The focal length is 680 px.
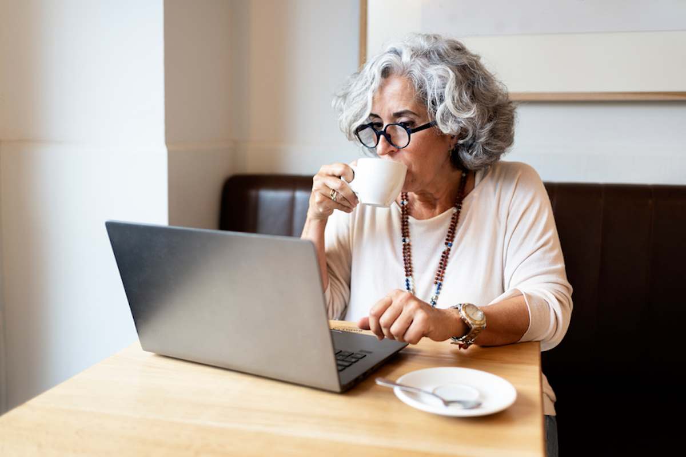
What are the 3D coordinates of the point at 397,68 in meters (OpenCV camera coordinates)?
(0.12, -0.35, 1.49)

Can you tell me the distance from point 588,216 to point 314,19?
104 centimetres

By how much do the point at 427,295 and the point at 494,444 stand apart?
2.38 ft

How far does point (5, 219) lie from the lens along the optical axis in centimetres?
200

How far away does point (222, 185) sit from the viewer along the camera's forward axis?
7.18 feet

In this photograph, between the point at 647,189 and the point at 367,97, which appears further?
the point at 647,189

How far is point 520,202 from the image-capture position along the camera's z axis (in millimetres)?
1472

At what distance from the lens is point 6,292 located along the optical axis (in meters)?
2.03

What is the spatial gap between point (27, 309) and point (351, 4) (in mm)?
1356

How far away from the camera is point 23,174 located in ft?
6.46

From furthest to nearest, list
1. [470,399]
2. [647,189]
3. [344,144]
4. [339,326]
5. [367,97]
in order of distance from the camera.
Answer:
[344,144]
[647,189]
[367,97]
[339,326]
[470,399]

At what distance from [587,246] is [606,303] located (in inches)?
6.2

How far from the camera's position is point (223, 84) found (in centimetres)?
218

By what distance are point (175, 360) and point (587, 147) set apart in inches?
56.0

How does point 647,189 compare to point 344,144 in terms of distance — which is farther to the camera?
point 344,144

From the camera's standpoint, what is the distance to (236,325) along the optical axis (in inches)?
37.1

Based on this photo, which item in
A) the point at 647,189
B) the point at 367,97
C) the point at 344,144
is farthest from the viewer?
the point at 344,144

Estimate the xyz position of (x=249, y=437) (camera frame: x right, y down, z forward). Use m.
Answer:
(-0.11, 0.24, 0.79)

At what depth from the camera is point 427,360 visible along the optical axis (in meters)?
1.06

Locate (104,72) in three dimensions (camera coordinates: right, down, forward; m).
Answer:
(-0.66, -0.43, 1.88)

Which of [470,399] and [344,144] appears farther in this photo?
[344,144]

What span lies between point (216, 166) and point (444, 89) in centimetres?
93

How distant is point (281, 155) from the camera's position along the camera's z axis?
2.25 metres
